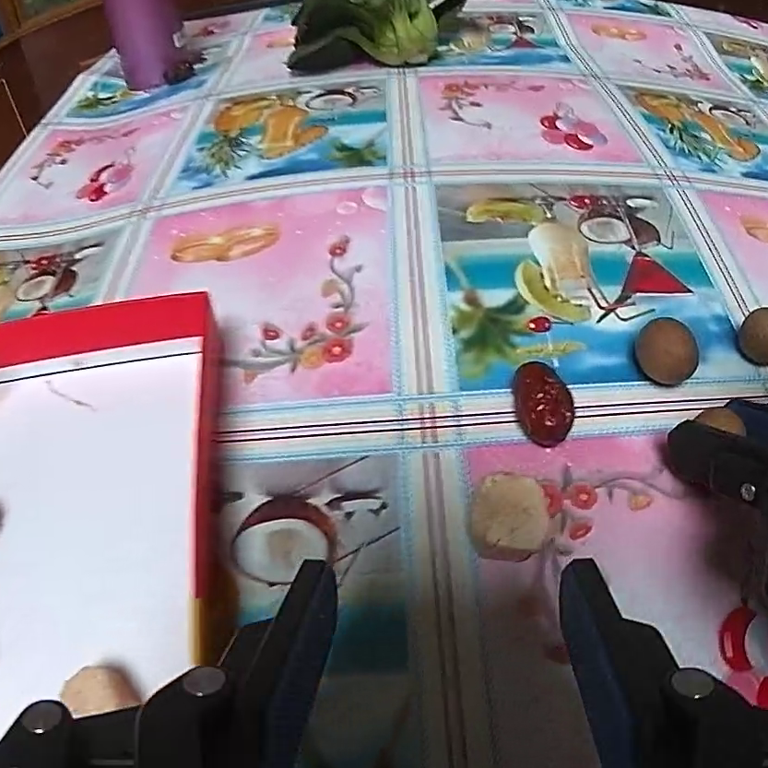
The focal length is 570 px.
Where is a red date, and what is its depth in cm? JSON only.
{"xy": [543, 400], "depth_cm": 17.9}
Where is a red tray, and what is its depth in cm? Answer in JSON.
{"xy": [206, 377], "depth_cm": 17.3}
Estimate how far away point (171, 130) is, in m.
0.31
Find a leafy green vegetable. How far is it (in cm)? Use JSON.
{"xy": [378, 17], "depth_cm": 31.3}
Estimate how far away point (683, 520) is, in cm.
17.2
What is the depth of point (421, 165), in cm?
27.5
